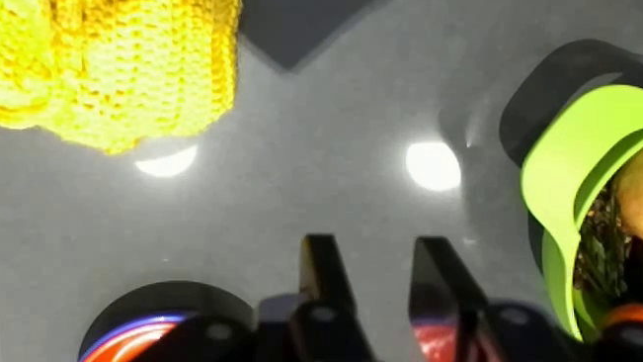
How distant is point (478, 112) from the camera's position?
1.544ft

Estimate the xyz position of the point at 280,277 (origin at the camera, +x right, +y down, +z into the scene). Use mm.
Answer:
(-28, 65, 483)

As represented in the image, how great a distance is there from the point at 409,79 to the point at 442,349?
1.054 ft

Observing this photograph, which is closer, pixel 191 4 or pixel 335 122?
pixel 191 4

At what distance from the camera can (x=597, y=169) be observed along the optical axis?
1.320 ft

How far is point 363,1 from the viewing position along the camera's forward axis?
1.441 feet

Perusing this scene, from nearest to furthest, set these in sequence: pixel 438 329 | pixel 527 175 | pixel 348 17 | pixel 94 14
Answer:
1. pixel 438 329
2. pixel 94 14
3. pixel 527 175
4. pixel 348 17

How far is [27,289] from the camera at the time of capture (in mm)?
459

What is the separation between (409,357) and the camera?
51.6 cm

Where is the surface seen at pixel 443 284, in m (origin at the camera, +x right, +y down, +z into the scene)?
(0.025, 0.021, 0.151)

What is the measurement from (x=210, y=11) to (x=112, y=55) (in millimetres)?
59

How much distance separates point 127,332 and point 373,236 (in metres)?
0.171

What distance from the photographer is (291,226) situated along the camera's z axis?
0.474 m

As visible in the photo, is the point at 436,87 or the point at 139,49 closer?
the point at 139,49

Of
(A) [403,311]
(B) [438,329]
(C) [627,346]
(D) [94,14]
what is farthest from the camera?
(A) [403,311]

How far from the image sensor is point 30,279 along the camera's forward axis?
45.7cm

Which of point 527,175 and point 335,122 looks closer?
point 527,175

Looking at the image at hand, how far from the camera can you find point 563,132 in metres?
0.399

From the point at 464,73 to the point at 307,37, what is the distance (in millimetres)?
101

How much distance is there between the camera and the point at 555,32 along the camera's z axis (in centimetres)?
46.3

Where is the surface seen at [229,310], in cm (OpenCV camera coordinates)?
(-6.2, 8.6, 47.8)

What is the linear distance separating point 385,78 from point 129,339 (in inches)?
8.96

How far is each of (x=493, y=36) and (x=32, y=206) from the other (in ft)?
1.001
